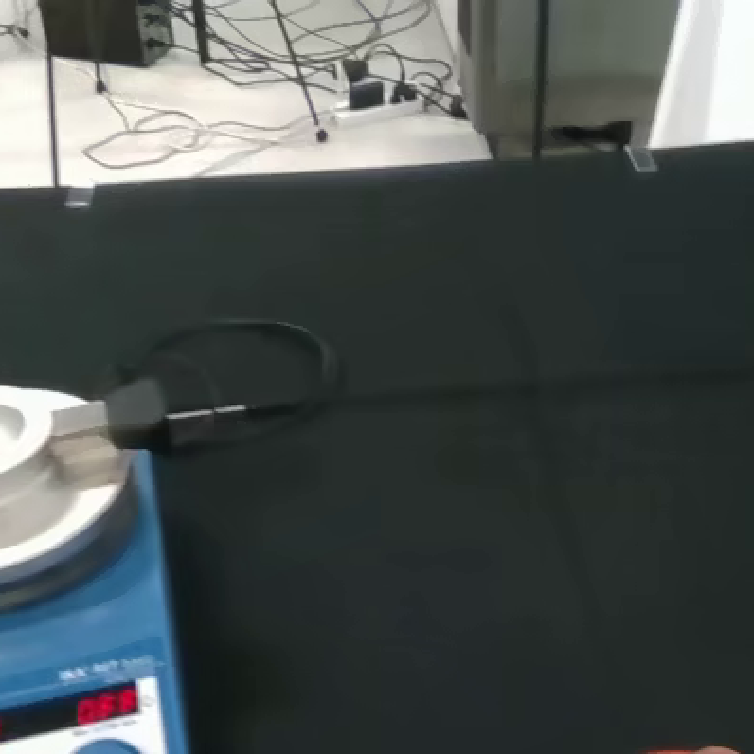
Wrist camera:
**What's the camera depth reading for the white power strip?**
2.713 m.

